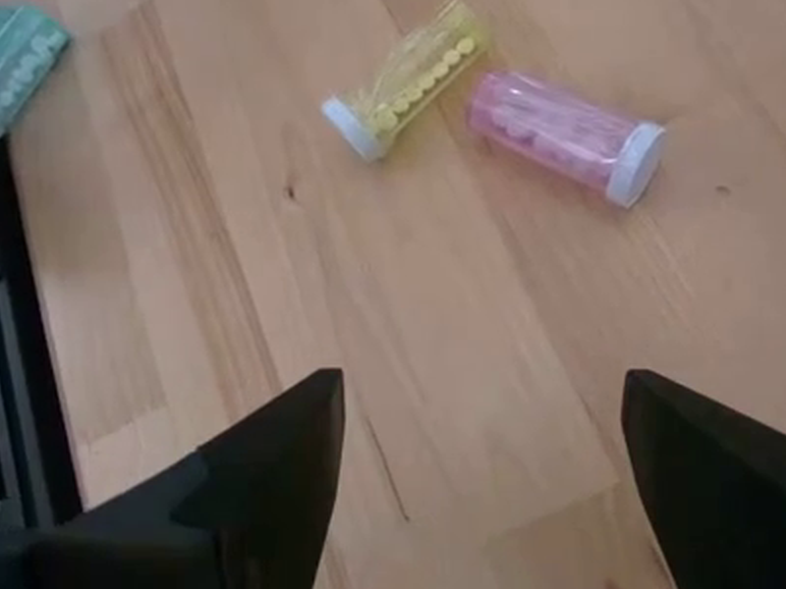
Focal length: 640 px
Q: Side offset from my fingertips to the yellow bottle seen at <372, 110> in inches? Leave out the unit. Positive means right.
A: -1.3
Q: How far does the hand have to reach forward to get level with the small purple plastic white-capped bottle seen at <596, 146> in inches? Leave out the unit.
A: 4.1
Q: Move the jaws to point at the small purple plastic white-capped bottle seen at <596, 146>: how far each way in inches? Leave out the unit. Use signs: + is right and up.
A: [+1.5, +1.1]
